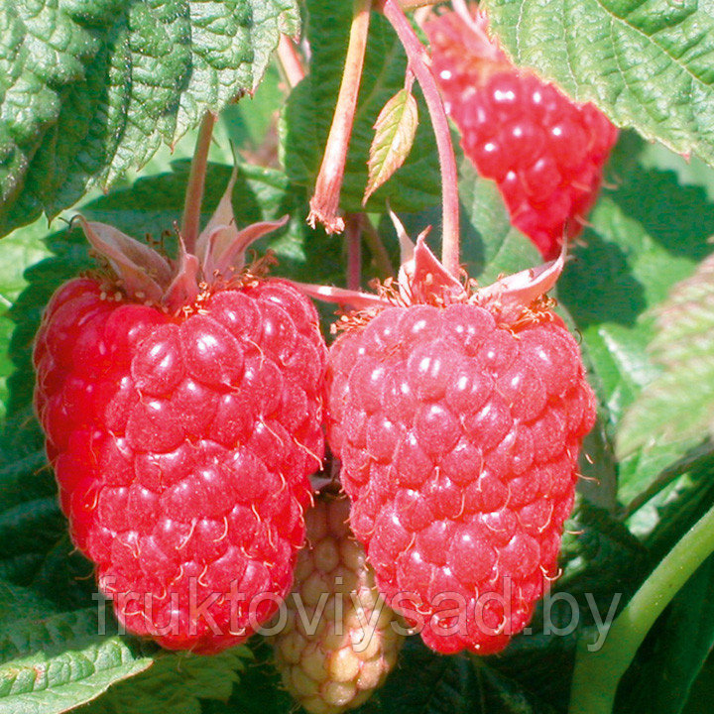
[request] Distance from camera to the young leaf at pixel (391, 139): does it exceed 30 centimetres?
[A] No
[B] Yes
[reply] [A]
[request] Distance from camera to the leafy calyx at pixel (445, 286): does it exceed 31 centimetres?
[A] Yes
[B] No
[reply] [B]
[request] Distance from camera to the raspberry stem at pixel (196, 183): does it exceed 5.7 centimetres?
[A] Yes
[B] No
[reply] [A]
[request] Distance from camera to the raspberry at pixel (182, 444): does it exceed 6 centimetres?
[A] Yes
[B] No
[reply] [A]
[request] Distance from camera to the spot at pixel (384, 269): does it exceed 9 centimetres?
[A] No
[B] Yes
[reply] [B]
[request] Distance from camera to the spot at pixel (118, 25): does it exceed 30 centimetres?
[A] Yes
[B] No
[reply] [B]
